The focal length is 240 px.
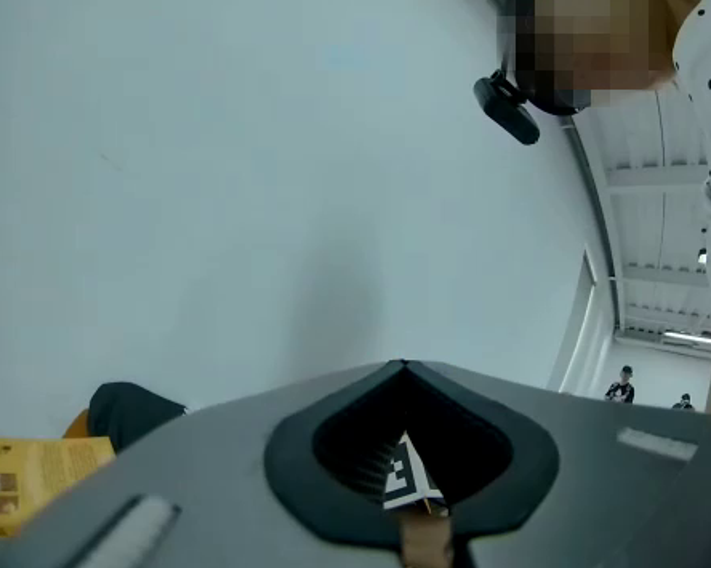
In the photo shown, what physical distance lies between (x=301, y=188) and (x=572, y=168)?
6.217ft

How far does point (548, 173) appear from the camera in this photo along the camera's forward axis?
3.260 ft

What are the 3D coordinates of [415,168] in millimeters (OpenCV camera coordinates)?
(164, -328, 620)

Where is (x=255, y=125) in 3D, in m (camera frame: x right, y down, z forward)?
(-0.224, -0.321, 0.438)

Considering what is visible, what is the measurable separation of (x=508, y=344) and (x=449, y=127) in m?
0.992

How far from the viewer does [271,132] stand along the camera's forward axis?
1.492 feet

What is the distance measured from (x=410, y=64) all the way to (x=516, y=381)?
153.3 centimetres

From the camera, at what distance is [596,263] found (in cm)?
192.8

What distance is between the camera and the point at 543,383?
135.3 cm

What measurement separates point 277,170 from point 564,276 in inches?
69.50

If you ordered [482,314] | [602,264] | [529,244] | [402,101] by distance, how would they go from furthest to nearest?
[602,264] > [529,244] > [482,314] > [402,101]

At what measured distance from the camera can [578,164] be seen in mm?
1238

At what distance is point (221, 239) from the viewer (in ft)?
1.515

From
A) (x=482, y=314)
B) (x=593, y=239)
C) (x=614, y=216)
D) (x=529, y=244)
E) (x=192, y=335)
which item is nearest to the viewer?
(x=192, y=335)

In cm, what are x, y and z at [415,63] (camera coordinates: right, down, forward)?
(15.9, -68.4, 54.7)

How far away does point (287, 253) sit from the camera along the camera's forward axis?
0.524m

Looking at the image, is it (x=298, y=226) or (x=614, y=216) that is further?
(x=614, y=216)

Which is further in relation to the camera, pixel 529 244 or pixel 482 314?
pixel 529 244

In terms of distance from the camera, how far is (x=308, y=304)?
565 mm

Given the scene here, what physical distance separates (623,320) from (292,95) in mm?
6044

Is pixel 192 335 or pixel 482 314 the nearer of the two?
pixel 192 335

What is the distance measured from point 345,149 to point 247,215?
0.889ft

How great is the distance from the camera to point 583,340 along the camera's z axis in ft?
7.505
